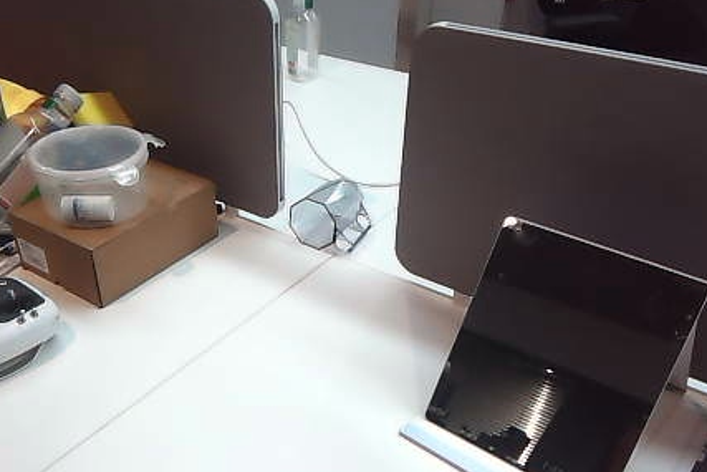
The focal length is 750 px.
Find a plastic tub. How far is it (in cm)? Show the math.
Position in the image: (88, 168)
Endpoints: (35, 176), (141, 176)
Apparent size = 141 − 35 = 106 px
Real size ≈ 13.2 cm
Depth = focal length × real size / apparent size = 750 × 13.2 / 106 = 93.4 cm
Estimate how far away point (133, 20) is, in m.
1.068
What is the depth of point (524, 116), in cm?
78.5
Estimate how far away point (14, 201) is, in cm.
104.8
